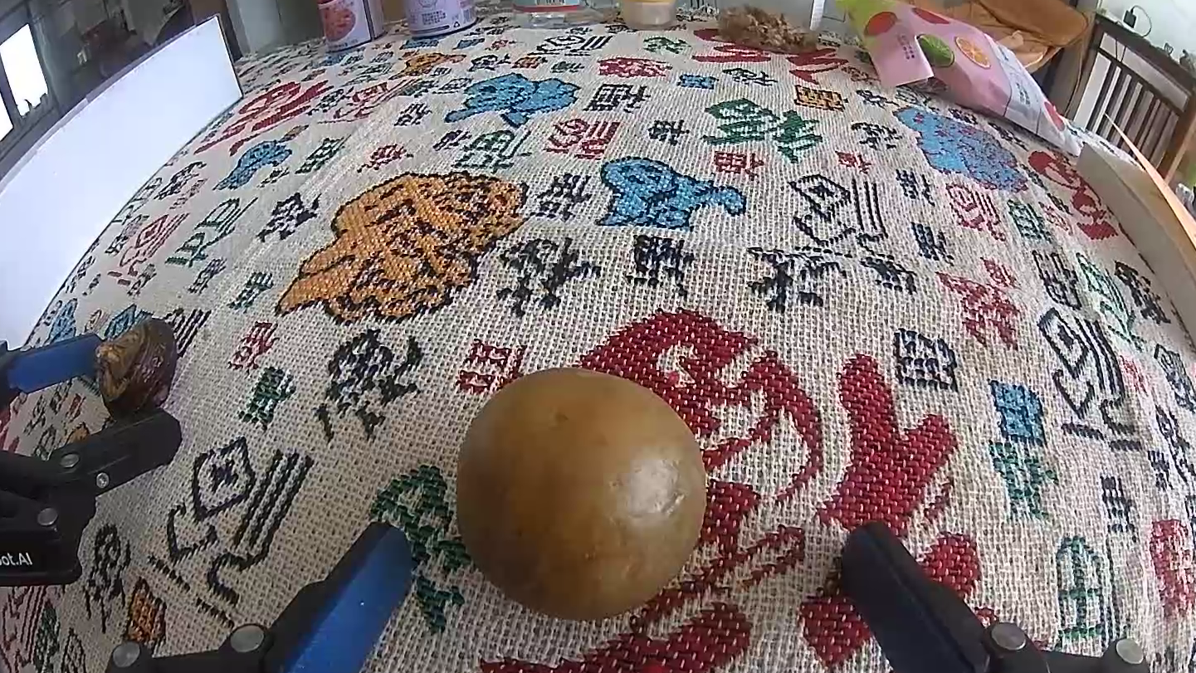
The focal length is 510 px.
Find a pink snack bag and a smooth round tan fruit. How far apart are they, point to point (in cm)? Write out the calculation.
Pink snack bag: at (958, 59), depth ≈ 24.7 cm
Smooth round tan fruit: at (582, 492), depth ≈ 7.8 cm
Offset across the image ≈ 34.2 cm
Depth offset = 24.7 − 7.8 = 16.9 cm
Distance = √(offset across the image² + depth offset²) = √(34.2² + 16.9²) = 38.1 cm
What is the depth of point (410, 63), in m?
0.318
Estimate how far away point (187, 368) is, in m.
0.144
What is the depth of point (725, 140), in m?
0.219
